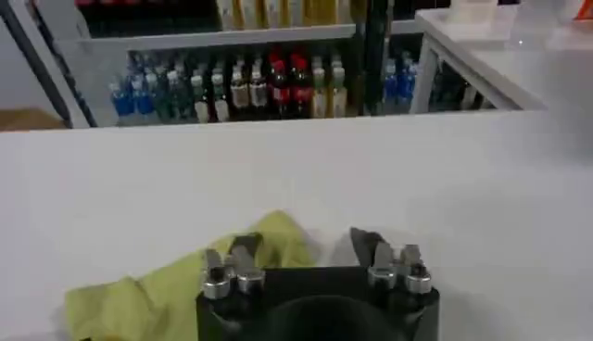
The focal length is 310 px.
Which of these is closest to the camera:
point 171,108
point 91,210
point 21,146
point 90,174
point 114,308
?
point 114,308

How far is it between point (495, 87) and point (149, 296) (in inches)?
22.47

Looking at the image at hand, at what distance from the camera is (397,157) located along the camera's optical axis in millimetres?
308

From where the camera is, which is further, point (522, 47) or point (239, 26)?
point (239, 26)

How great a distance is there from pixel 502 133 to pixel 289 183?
24.3 cm

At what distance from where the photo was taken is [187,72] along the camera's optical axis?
1.116 m

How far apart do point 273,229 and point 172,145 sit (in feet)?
0.588

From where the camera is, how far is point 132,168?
0.315 meters

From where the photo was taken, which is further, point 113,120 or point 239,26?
point 113,120

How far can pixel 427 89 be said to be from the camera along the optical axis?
0.902m

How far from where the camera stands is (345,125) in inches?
14.10

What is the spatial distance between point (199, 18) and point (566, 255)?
1.081m

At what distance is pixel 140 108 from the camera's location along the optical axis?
1094 mm

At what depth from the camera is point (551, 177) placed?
0.904 ft

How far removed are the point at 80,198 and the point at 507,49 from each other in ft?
2.246

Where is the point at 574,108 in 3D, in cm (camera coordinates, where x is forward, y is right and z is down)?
(37.2, 33.5, -8.2)

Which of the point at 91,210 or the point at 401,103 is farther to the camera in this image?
the point at 401,103

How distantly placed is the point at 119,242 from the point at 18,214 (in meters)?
0.113

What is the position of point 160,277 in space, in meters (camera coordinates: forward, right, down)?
(0.210, -0.096, 0.070)

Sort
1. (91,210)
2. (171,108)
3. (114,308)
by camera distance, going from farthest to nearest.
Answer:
(171,108) → (91,210) → (114,308)

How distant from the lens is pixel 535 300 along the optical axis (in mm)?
187

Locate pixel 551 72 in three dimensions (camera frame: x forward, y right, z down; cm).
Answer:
(45.8, 38.0, -15.6)

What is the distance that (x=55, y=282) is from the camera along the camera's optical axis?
0.699 feet
